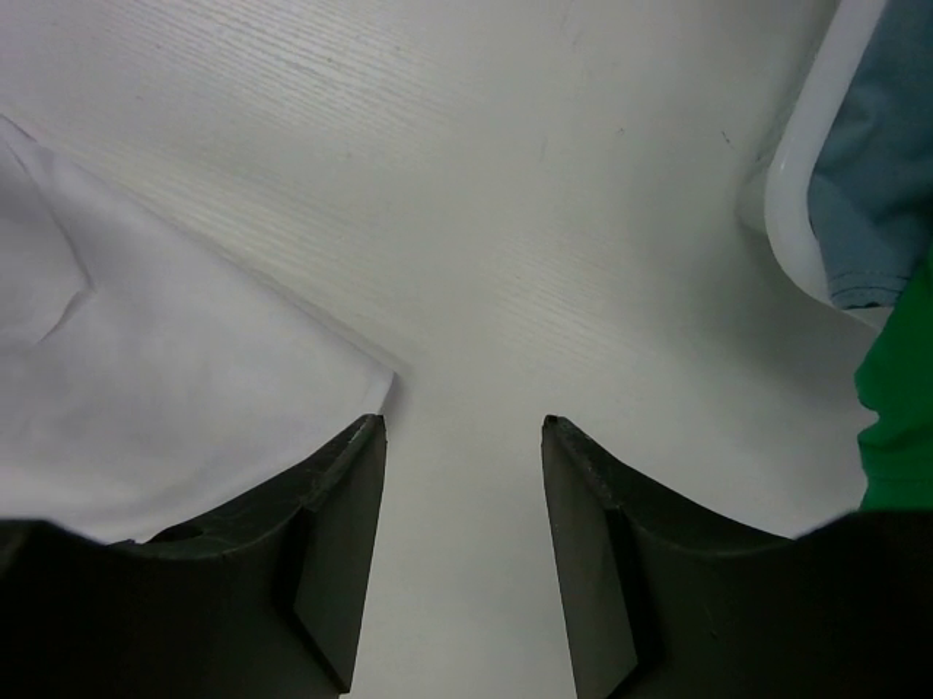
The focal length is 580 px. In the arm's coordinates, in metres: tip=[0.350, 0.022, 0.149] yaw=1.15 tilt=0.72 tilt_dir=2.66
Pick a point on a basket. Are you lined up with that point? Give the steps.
Basket: at (790, 203)
Going straight down, the gripper lands at: (450, 349)
Error right in the picture ~ 0.111 m
Error up in the picture ~ 0.062 m
Picture right, in the arm's axes = (cos(yaw), sin(yaw)) = (cos(1.15), sin(1.15)) = (0.408, 0.913)
Picture up, in the arm's axes = (-sin(yaw), cos(yaw)) = (-0.913, 0.408)
Move = error right * picture right + error up * picture up = 0.111 * (0.408, 0.913) + 0.062 * (-0.913, 0.408) = (-0.011, 0.127) m
Goal = tip + move = (0.350, 0.022) + (-0.011, 0.127) = (0.339, 0.149) m
Distance to move = sqrt((-0.011)**2 + 0.127**2) = 0.127 m
Lined up (within 0.02 m)? 0.127 >= 0.02, so no
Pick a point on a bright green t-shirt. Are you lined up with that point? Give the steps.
Bright green t-shirt: at (895, 392)
Going straight down, the gripper lands at: (450, 349)
Error right in the picture ~ 0.134 m
Error up in the picture ~ 0.003 m
Picture right, in the arm's axes = (cos(yaw), sin(yaw)) = (cos(1.15), sin(1.15)) = (0.408, 0.913)
Picture up, in the arm's axes = (-sin(yaw), cos(yaw)) = (-0.913, 0.408)
Move = error right * picture right + error up * picture up = 0.134 * (0.408, 0.913) + 0.003 * (-0.913, 0.408) = (0.052, 0.124) m
Goal = tip + move = (0.350, 0.022) + (0.052, 0.124) = (0.402, 0.146) m
Distance to move = sqrt(0.052**2 + 0.124**2) = 0.134 m
Lined up (within 0.02 m)? 0.134 >= 0.02, so no
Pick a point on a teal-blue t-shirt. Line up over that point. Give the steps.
Teal-blue t-shirt: at (876, 147)
Going straight down, the gripper lands at: (450, 349)
Error right in the picture ~ 0.142 m
Error up in the picture ~ 0.080 m
Picture right, in the arm's axes = (cos(yaw), sin(yaw)) = (cos(1.15), sin(1.15)) = (0.408, 0.913)
Picture up, in the arm's axes = (-sin(yaw), cos(yaw)) = (-0.913, 0.408)
Move = error right * picture right + error up * picture up = 0.142 * (0.408, 0.913) + 0.080 * (-0.913, 0.408) = (-0.015, 0.162) m
Goal = tip + move = (0.350, 0.022) + (-0.015, 0.162) = (0.335, 0.184) m
Distance to move = sqrt((-0.015)**2 + 0.162**2) = 0.163 m
Lined up before the move (within 0.02 m)? 0.163 >= 0.02, so no
